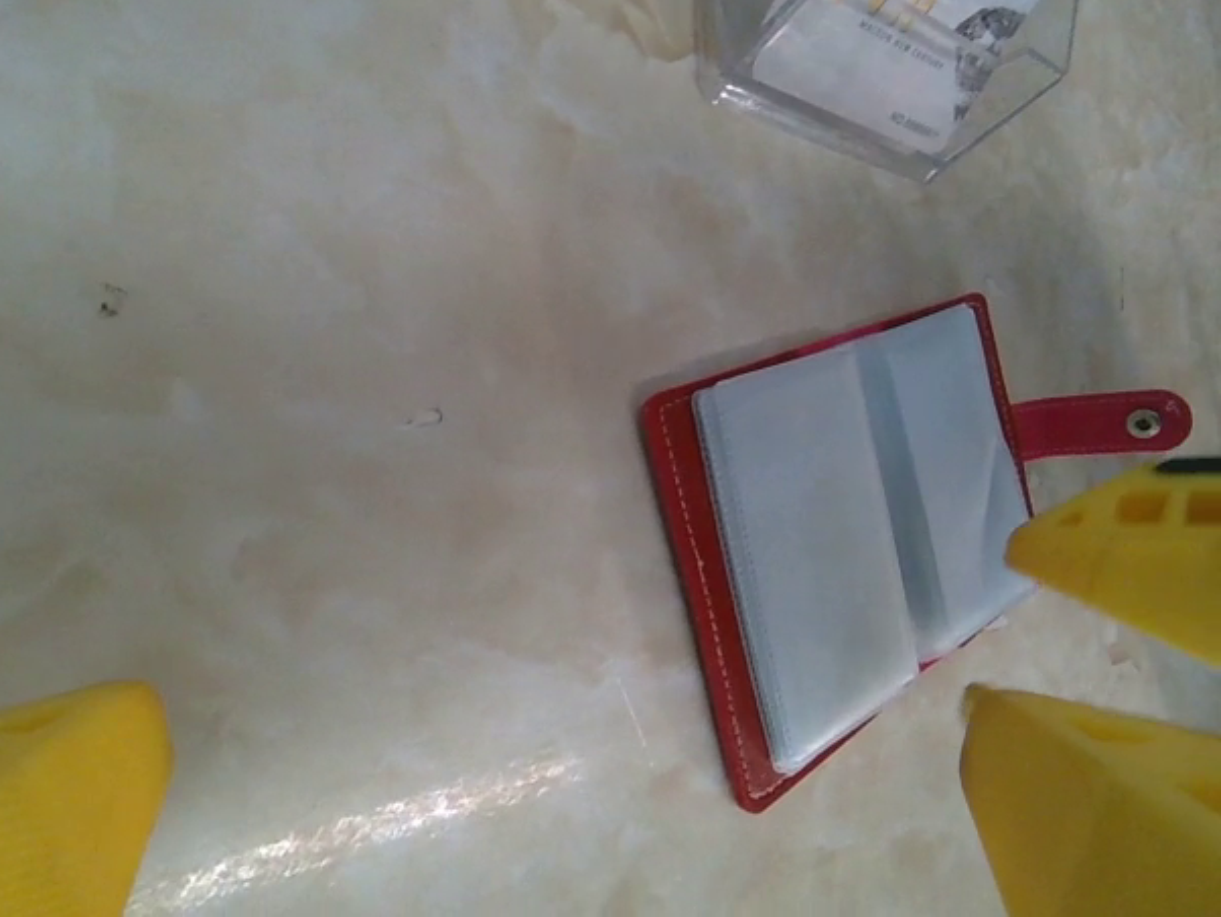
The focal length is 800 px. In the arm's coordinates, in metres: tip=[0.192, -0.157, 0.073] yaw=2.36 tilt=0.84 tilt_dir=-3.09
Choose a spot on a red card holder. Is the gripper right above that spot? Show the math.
Red card holder: at (1146, 420)
Spot straight below the gripper: (359, 662)
Offset right in the image ≈ 0.241 m
Offset up in the image ≈ 0.059 m
Image right, in the arm's axes = (cos(yaw), sin(yaw)) = (cos(2.36), sin(2.36)) = (-0.710, 0.704)
Image up, in the arm's axes = (-sin(yaw), cos(yaw)) = (-0.704, -0.710)
Move = offset right * image right + offset up * image up = 0.241 * (-0.710, 0.704) + 0.059 * (-0.704, -0.710) = (-0.213, 0.128) m
Goal = tip + move = (0.192, -0.157) + (-0.213, 0.128) = (-0.021, -0.029) m
Length of the move = sqrt((-0.213)^2 + 0.128^2) = 0.249 m
Lined up (within 0.02 m)? 0.249 >= 0.02, so no
